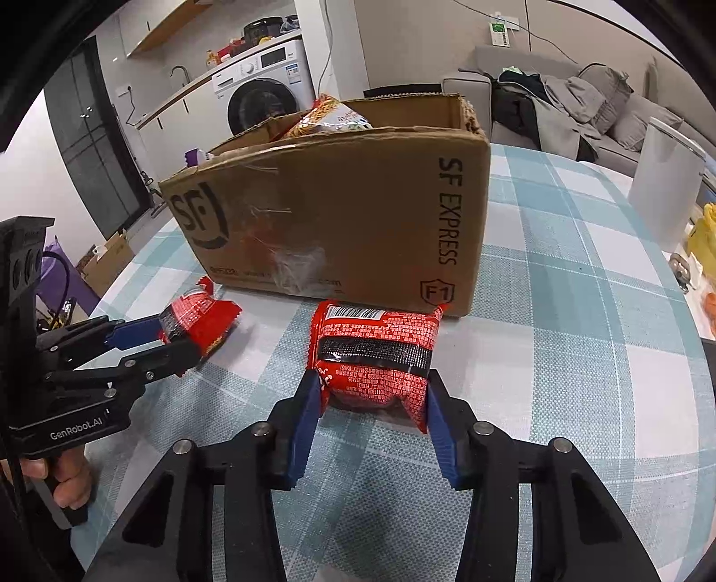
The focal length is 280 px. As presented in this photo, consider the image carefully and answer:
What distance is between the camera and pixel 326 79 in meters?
1.127

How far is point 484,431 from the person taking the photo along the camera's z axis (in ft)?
0.237

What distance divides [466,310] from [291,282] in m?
0.116

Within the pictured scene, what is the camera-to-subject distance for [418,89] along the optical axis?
1403mm

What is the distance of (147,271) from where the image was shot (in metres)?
0.291

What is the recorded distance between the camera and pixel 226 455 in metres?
0.064

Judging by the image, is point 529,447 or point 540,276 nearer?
point 529,447

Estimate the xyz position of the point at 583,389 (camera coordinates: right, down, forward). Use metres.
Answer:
(0.128, 0.048, 0.123)

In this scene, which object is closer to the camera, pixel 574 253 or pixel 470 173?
pixel 470 173

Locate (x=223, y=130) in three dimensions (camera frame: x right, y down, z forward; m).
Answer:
(-1.088, -1.319, 1.489)

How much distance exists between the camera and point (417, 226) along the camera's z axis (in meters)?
0.119

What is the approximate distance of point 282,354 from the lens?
0.573ft

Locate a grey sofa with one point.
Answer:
(608, 151)

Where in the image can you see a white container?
(667, 179)

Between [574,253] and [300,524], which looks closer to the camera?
[300,524]

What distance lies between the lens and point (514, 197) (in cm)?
26.0

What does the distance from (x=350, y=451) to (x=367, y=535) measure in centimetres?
4.7

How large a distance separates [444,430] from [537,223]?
23.9 centimetres

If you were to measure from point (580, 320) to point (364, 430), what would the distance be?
0.162m
